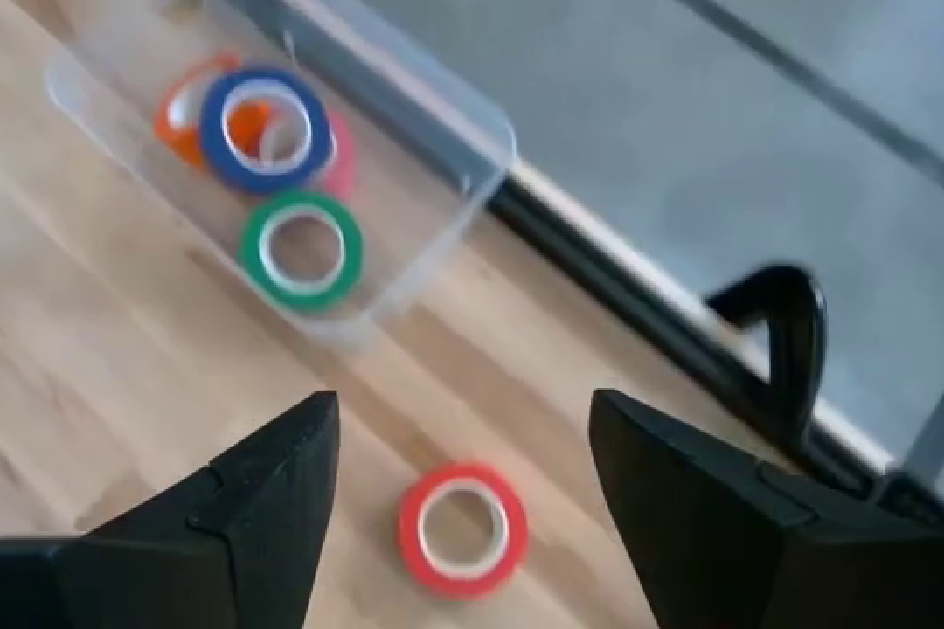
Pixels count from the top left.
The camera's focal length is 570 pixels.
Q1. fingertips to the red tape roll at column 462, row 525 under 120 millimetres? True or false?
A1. false

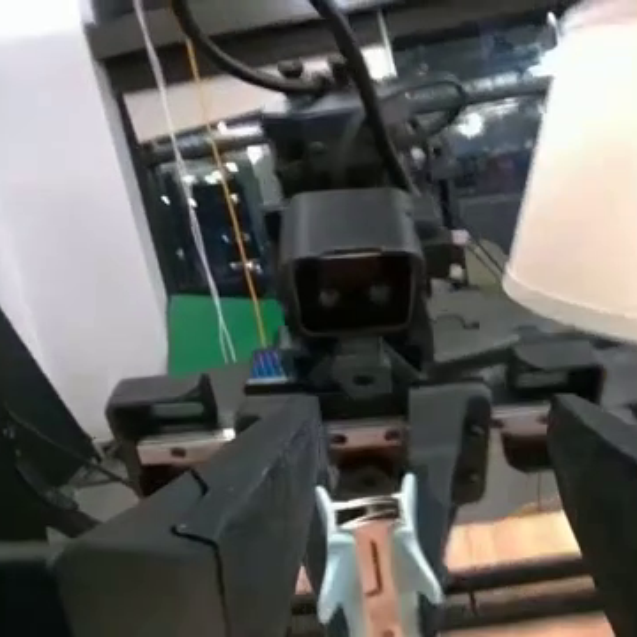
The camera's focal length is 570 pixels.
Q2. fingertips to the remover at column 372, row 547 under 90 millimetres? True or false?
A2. true

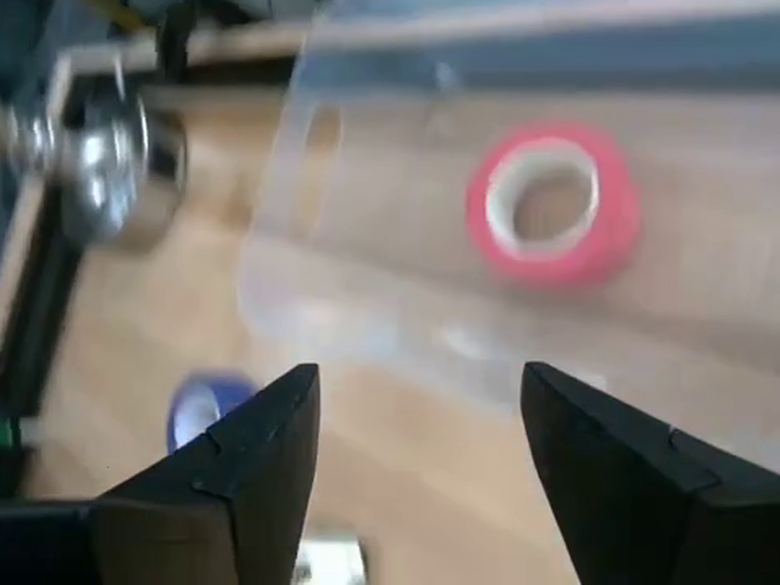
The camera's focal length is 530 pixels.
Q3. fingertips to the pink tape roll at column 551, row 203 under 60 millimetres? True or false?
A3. false

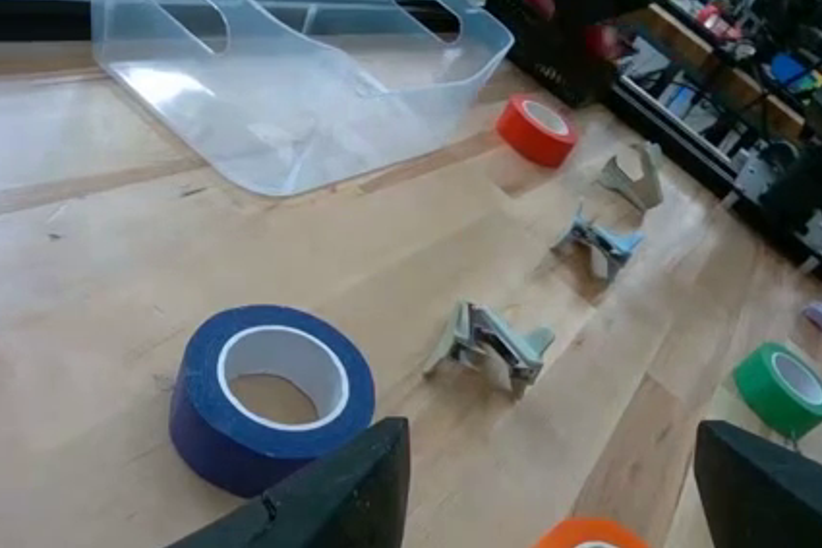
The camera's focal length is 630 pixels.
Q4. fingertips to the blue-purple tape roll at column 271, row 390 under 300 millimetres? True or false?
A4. true

